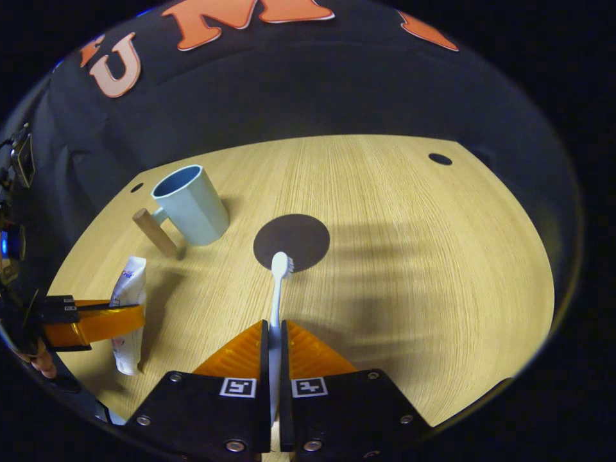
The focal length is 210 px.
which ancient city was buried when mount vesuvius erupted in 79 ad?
pompeii was buried by the eruption, along with nearby towns like herculaneum.
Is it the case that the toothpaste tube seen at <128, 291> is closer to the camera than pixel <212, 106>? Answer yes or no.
Yes
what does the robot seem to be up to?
handling a toothbrush and toothpaste
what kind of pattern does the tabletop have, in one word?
woodgrain
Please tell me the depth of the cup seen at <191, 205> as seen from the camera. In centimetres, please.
Roughly 22.4 cm
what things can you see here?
a light blue mug, a toothbrush, a white tube, a wooden peg, dark circles on a table, robot grippers and some big letters on a dark backdrop.
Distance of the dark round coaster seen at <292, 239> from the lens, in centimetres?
Roughly 25.8 cm
